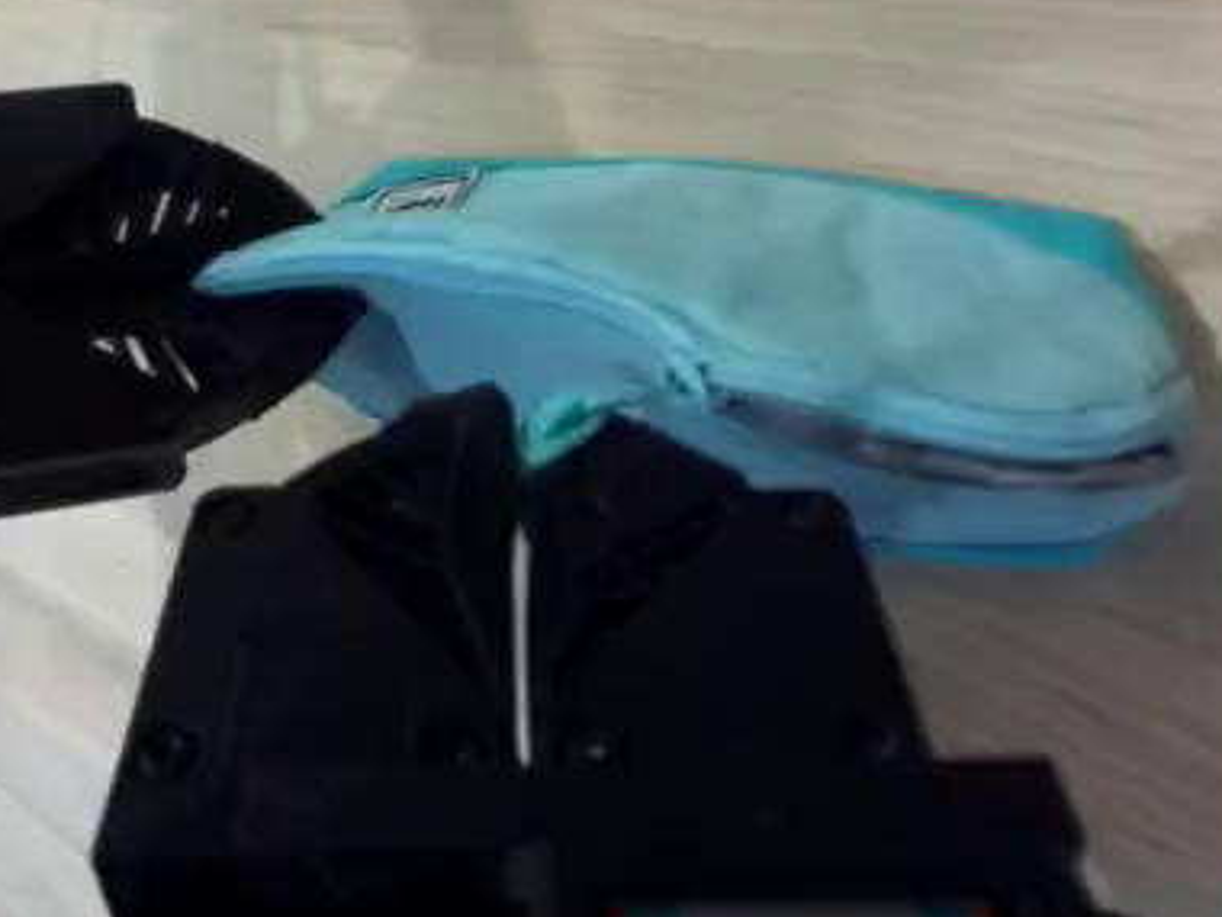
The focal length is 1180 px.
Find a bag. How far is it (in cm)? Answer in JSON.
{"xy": [898, 342], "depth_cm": 21.6}
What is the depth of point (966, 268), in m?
0.228
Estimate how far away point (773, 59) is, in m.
0.298
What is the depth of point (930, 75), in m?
0.277
